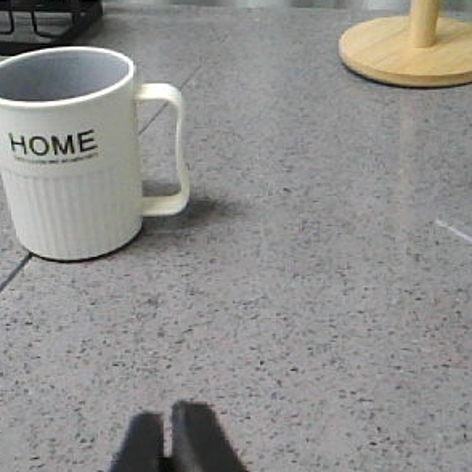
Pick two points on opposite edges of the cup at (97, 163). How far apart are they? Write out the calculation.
True span ≈ 11.3 cm
Opposite edges: (67, 47), (119, 246)
Span in pixels = √((119 - 67)² + (246 - 47)²) = 206 px
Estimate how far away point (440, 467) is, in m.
0.296
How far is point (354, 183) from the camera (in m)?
0.482
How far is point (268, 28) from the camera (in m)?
0.740
